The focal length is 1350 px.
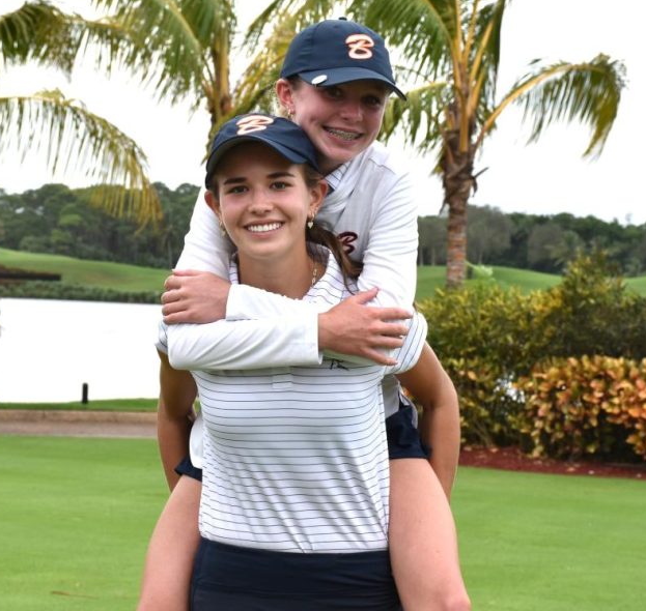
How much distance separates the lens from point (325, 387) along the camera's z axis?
3.04 m

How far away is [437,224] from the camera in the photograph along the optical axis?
42.8m

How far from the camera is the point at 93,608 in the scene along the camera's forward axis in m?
6.17

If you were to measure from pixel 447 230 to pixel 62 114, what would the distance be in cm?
611

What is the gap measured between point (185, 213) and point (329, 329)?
24.4m

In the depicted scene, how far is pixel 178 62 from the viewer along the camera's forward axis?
19126 mm

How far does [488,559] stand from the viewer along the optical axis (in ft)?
25.2

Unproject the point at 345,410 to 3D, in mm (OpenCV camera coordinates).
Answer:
(51, 234, 3014)

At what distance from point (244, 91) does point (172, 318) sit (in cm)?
1722

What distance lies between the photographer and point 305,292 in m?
3.28

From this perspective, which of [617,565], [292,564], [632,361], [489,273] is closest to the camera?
[292,564]

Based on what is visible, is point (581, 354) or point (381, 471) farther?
point (581, 354)

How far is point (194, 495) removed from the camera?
129 inches

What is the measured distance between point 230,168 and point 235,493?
75cm

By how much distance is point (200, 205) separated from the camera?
3409mm

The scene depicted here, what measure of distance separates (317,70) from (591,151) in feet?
56.0

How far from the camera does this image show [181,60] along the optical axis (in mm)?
19219

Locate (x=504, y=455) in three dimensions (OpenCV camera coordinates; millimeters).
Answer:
(1910, 1577, 14265)

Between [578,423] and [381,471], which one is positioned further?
[578,423]

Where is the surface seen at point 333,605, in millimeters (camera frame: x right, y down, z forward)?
(23, 673, 3039)

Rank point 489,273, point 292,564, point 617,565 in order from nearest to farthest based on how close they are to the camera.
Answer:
point 292,564 → point 617,565 → point 489,273

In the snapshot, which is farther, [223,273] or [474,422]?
[474,422]

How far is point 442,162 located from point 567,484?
7734 mm
